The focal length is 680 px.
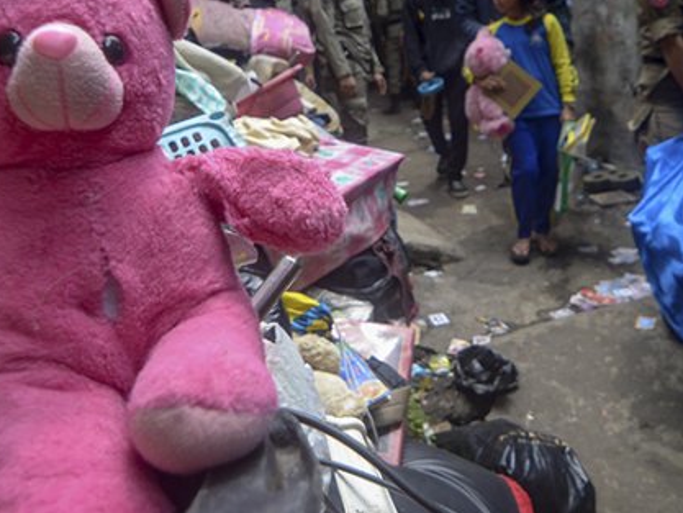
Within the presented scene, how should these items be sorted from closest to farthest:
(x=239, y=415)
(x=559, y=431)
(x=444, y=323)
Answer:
(x=239, y=415)
(x=559, y=431)
(x=444, y=323)

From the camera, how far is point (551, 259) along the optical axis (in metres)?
4.22

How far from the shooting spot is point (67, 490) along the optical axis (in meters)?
0.73

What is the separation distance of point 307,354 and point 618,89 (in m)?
4.29

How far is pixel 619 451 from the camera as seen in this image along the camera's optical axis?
2.65m

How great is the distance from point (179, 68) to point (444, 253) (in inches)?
95.8

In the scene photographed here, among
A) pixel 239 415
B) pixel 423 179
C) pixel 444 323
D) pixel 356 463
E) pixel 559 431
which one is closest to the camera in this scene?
pixel 239 415

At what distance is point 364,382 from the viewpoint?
2.12m

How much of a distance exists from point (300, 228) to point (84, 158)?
33 cm

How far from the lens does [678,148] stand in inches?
110

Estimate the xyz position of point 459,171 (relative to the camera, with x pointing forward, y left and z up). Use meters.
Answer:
(5.62, -0.94, 0.70)

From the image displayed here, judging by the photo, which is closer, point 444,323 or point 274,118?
point 274,118

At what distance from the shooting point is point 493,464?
218cm

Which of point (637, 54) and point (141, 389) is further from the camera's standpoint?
point (637, 54)

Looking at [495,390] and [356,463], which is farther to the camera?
[495,390]

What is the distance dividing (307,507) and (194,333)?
27 cm

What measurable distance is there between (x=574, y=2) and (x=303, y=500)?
19.2 feet

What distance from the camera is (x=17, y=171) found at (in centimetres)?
94

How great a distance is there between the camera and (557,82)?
3981mm

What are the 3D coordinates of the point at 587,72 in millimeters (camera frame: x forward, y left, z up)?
(5692, -1970, 1496)

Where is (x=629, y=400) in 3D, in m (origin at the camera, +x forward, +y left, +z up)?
(2.90, -1.12, -0.56)

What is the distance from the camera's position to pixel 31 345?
87 cm

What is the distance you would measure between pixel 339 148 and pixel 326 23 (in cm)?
256
